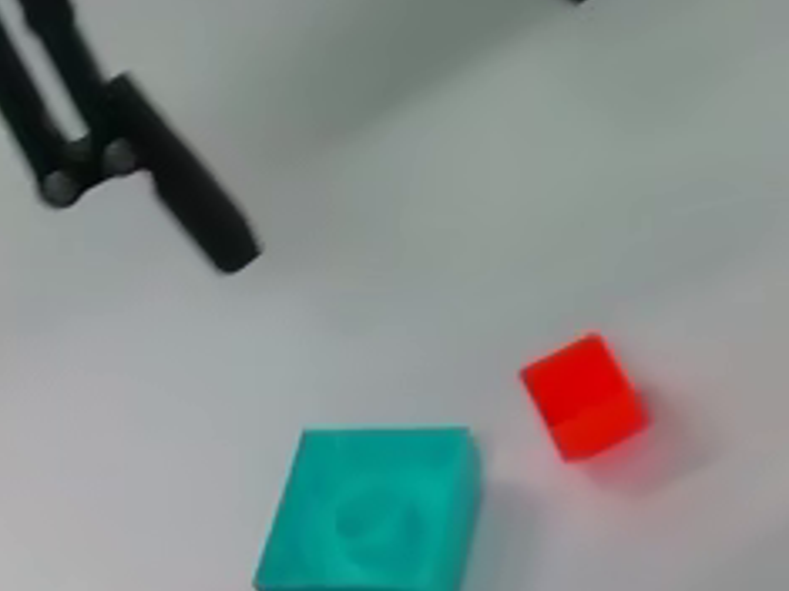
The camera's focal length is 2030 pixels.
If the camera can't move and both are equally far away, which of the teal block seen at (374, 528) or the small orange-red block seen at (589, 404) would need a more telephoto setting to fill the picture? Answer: the small orange-red block
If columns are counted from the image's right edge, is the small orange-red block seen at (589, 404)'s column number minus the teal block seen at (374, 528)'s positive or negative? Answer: negative
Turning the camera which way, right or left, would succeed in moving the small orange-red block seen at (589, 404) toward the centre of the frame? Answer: right
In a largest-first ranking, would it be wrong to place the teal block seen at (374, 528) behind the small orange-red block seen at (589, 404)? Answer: yes
